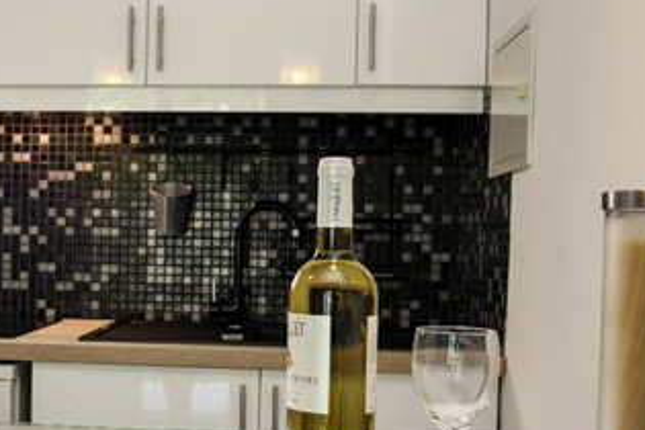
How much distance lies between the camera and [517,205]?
2366 millimetres

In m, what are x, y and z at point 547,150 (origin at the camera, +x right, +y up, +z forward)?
(0.47, 0.14, 2.11)

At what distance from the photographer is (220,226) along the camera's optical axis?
3.07m

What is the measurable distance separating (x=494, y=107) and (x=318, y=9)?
56 cm

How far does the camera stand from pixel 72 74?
268 cm

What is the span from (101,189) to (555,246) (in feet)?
5.27

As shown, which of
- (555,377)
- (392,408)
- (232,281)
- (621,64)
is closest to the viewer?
(621,64)

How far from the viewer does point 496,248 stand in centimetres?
256

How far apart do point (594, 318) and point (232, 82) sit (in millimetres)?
1306

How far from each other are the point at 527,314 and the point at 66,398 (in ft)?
3.82

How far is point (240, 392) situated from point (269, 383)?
0.25 ft

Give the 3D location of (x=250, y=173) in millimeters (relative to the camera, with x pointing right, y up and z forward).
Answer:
(-237, 137, 3077)

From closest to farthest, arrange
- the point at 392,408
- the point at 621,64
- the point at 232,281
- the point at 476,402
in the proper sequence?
the point at 476,402, the point at 621,64, the point at 392,408, the point at 232,281

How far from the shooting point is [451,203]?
3.08 metres

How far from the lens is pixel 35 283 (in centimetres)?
306

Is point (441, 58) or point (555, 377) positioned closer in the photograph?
point (555, 377)

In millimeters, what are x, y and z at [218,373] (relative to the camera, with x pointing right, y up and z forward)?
(-268, -409, 2387)

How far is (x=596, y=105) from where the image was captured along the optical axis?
183 centimetres

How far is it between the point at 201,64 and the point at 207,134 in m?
0.42

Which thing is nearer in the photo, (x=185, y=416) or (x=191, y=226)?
(x=185, y=416)

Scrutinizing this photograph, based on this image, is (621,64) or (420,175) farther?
(420,175)

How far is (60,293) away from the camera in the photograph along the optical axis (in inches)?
120

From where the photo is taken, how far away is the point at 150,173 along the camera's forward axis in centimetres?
308
